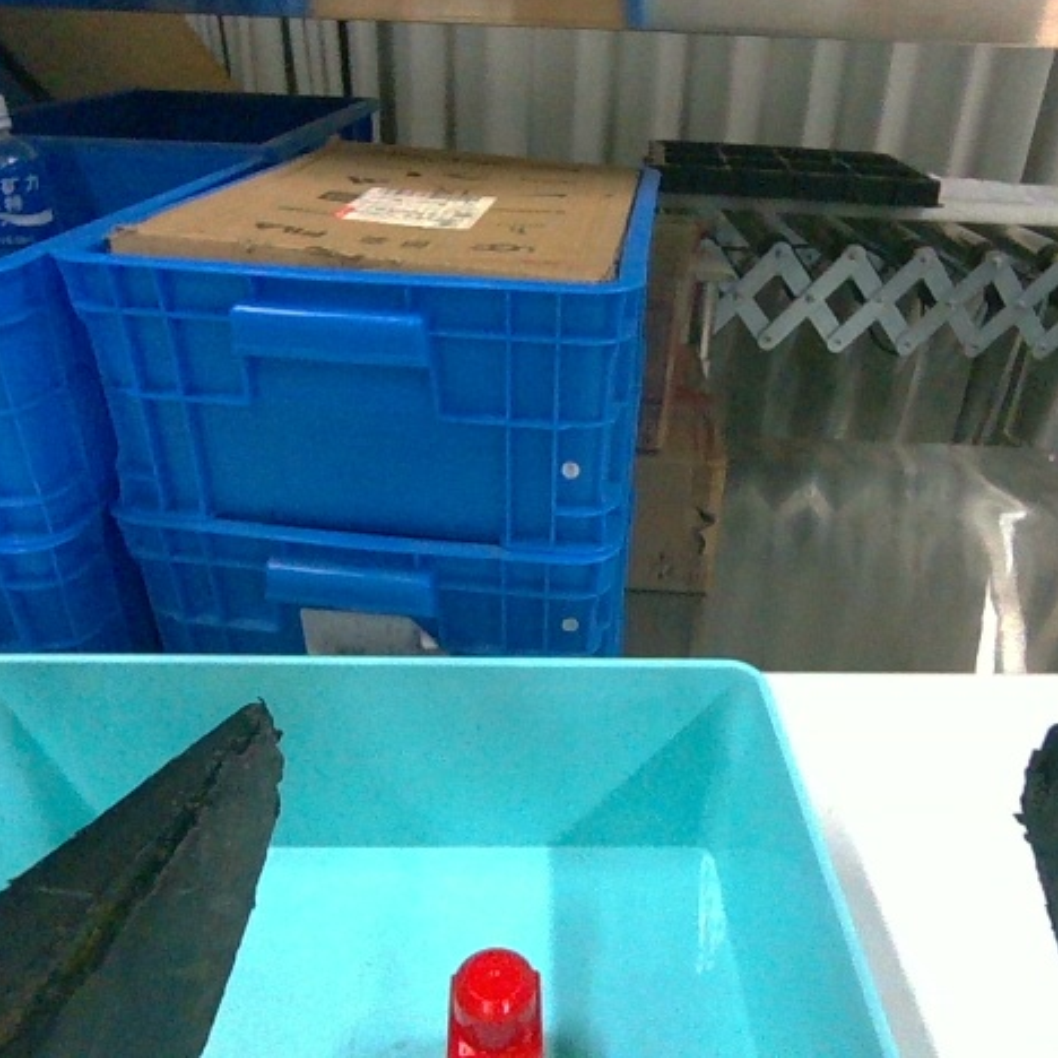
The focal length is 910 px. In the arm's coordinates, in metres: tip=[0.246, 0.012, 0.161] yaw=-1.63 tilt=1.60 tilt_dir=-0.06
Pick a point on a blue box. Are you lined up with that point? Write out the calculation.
Blue box: at (692, 799)
Spot straight below the gripper: below the image
Gap right in the image ≈ 0.044 m
Gap up in the image ≈ 0.213 m
Image right, in the arm's axes = (cos(yaw), sin(yaw)) = (cos(-1.63), sin(-1.63)) = (-0.059, -0.998)
Image up, in the arm's axes = (-sin(yaw), cos(yaw)) = (0.998, -0.059)
Move = gap right · image right + gap up · image up = 0.044 · (-0.059, -0.998) + 0.213 · (0.998, -0.059) = (0.210, -0.056) m
New position = tip + move = (0.246, 0.012) + (0.210, -0.056) = (0.456, -0.044) m
Distance to move = √(0.210² + (-0.056)²) = 0.217 m
Lined up (within 0.02 m)? 0.217 ≥ 0.02, so no
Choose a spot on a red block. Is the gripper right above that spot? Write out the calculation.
Red block: at (496, 1004)
Spot straight below the gripper: below the image
Gap right in the image ≈ -0.030 m
Gap up in the image ≈ 0.098 m
Image right, in the arm's axes = (cos(yaw), sin(yaw)) = (cos(-1.63), sin(-1.63)) = (-0.059, -0.998)
Image up, in the arm's axes = (-sin(yaw), cos(yaw)) = (0.998, -0.059)
Move = gap right · image right + gap up · image up = -0.030 · (-0.059, -0.998) + 0.098 · (0.998, -0.059) = (0.100, 0.024) m
New position = tip + move = (0.246, 0.012) + (0.100, 0.024) = (0.346, 0.036) m
Distance to move = √(0.100² + 0.024²) = 0.103 m
Lined up (within 0.02 m)? 0.103 ≥ 0.02, so no
